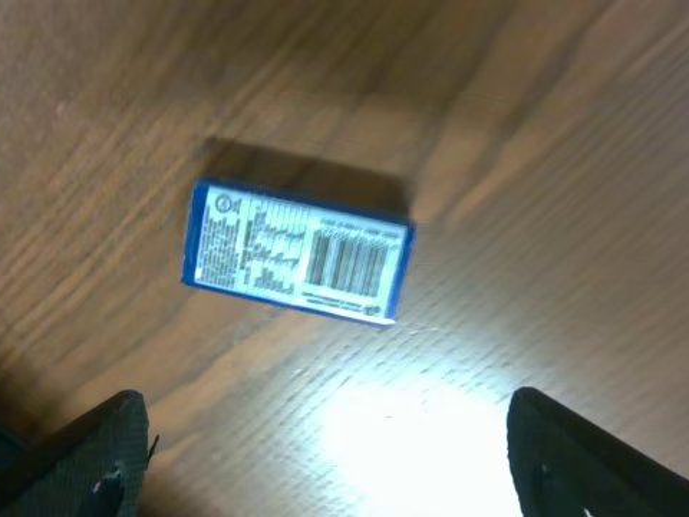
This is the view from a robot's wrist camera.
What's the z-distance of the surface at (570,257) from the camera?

roughly 17.5 centimeters

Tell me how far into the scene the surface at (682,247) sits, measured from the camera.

roughly 17.2 centimeters

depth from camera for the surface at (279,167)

roughly 17.3 centimeters

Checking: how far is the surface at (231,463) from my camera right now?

roughly 20.3 centimeters

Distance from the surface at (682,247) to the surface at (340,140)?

roughly 12.9 centimeters

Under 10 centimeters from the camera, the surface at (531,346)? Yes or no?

no

